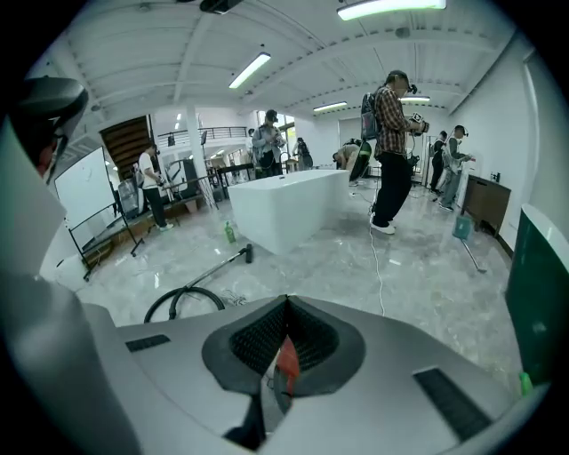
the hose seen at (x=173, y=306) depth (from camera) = 680 millimeters
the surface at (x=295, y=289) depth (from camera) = 846 millimeters
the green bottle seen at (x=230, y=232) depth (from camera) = 1415 millimeters
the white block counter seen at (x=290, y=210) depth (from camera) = 1059 millimeters
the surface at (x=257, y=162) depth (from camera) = 2106 millimeters
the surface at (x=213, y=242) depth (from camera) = 1521 millimeters
